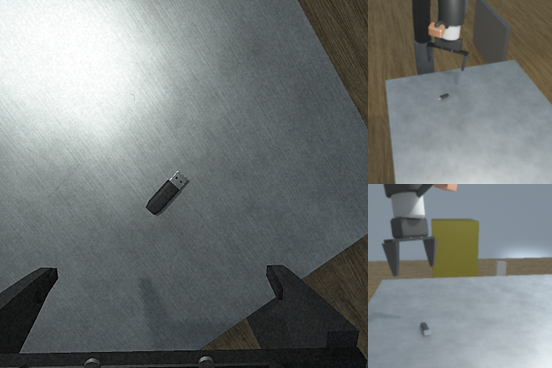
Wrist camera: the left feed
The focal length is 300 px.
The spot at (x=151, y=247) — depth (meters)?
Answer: 0.284 m
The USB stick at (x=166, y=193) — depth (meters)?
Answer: 0.269 m
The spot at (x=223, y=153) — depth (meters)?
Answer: 0.277 m
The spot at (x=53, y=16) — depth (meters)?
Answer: 0.250 m
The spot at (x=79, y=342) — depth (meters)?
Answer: 0.291 m
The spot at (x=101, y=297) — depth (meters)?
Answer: 0.287 m
